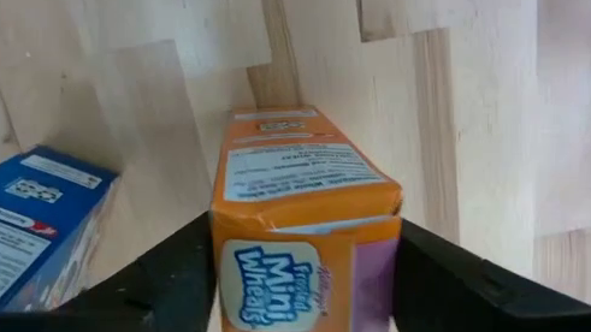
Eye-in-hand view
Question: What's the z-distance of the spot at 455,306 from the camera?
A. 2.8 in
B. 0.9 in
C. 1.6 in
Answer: A

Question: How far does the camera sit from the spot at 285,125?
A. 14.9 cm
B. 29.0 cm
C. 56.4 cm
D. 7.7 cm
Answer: A

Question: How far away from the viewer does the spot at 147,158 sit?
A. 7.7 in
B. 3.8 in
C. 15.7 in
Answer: A

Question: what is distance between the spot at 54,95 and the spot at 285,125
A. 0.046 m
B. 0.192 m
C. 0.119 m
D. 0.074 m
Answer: C

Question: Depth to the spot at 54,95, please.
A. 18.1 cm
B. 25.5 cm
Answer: A

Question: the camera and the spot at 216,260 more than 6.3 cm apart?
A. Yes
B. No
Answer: A

